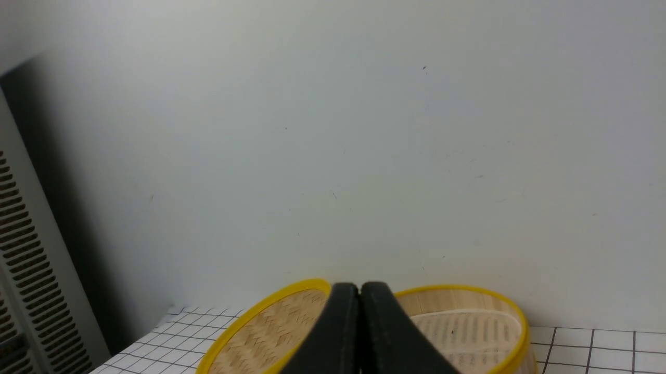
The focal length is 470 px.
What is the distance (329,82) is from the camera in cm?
70.9

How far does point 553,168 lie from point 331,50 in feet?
1.130

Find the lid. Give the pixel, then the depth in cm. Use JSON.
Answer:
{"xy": [271, 332], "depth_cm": 83.3}

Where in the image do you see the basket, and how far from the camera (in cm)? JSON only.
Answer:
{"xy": [468, 322], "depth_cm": 67.5}

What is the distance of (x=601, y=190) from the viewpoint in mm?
572

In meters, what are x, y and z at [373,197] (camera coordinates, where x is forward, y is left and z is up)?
(0.744, -0.048, -0.002)

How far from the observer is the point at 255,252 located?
932 mm

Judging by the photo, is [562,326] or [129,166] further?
[129,166]

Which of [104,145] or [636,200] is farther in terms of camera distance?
[104,145]

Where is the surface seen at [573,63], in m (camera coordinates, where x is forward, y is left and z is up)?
(0.538, -0.261, 0.151)

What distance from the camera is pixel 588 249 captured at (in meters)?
0.605

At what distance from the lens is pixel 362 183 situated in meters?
0.743

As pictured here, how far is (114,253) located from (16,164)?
11.91 inches

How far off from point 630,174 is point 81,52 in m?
1.013

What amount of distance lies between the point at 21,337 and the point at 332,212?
777 mm

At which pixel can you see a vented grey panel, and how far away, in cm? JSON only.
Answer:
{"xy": [26, 250], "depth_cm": 107.0}

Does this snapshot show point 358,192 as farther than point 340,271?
No

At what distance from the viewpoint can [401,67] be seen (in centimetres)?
64.3

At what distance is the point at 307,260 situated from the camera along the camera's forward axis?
34.20 inches

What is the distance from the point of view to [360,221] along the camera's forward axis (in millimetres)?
773
